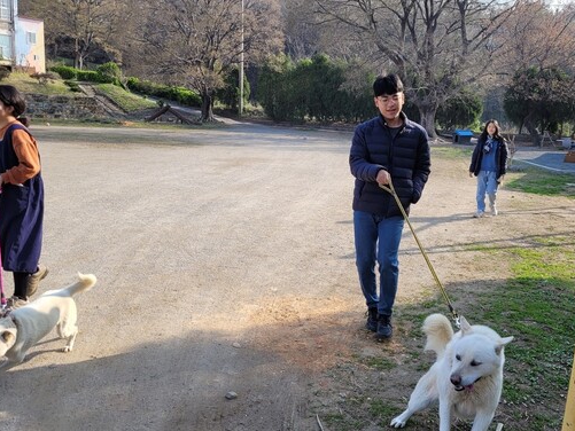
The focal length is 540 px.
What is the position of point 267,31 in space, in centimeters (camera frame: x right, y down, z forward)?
(-124, -1171, 3441)

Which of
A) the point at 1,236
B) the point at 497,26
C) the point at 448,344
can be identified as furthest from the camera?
the point at 497,26

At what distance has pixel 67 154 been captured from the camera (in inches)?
631

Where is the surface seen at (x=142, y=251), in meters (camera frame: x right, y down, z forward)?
(-1.77, 0.44, 6.62)

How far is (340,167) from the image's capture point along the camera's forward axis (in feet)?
53.6

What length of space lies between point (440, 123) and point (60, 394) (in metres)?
33.9

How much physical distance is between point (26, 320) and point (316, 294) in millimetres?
2727

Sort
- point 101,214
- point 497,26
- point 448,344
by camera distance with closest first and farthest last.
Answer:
1. point 448,344
2. point 101,214
3. point 497,26

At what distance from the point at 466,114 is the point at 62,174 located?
27208 mm

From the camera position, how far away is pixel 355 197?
14.7 feet

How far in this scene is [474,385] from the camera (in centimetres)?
289

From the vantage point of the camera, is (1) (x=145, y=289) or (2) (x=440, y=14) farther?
(2) (x=440, y=14)

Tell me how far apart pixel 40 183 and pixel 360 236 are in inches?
107

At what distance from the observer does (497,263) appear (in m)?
6.89

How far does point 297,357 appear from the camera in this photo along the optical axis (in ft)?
13.4

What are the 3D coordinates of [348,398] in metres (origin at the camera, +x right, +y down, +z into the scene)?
(0.39, 1.19, 3.51)

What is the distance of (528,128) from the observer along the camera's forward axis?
3125 centimetres

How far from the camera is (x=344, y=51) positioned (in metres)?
32.4

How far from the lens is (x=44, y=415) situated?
3.20m

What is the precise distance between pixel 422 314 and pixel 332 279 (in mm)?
1286

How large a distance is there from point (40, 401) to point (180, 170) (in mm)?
10803

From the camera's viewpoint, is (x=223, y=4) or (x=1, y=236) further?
(x=223, y=4)
